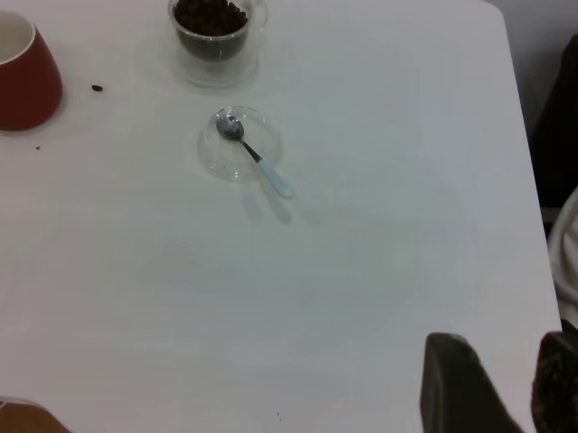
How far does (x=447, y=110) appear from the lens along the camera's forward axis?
629mm

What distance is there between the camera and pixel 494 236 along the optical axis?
547 millimetres

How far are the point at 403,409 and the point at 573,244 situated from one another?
399mm

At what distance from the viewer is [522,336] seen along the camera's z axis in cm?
49.5

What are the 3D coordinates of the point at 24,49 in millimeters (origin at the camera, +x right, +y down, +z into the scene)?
(-246, -164, 525)

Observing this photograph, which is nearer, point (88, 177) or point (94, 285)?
point (94, 285)

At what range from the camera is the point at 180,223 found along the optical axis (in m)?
0.527

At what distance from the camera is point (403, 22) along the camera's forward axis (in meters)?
0.702

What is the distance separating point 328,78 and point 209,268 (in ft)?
0.914

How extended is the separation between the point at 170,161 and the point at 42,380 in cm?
23.6

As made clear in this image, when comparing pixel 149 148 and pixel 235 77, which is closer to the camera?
pixel 149 148

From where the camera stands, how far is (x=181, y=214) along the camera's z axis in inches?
20.95

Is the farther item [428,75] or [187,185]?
[428,75]

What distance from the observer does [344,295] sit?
1.645ft

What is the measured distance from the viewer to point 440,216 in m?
0.554

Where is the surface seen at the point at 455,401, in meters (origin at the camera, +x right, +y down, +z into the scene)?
(0.029, 0.030, 0.093)

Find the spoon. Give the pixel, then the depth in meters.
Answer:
(257, 161), 0.568 meters

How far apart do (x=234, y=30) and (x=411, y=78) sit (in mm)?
217
